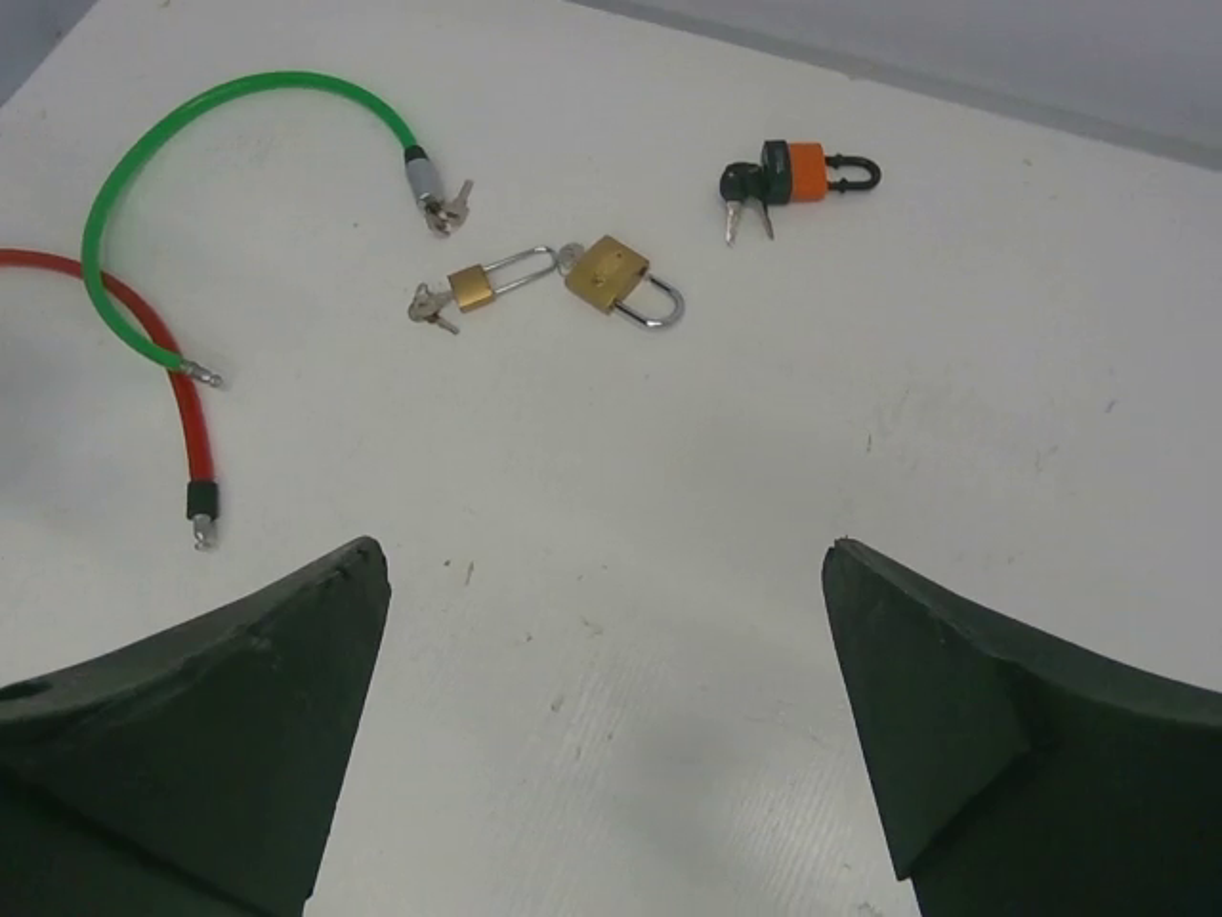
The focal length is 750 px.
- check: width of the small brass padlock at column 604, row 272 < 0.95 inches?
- Nope
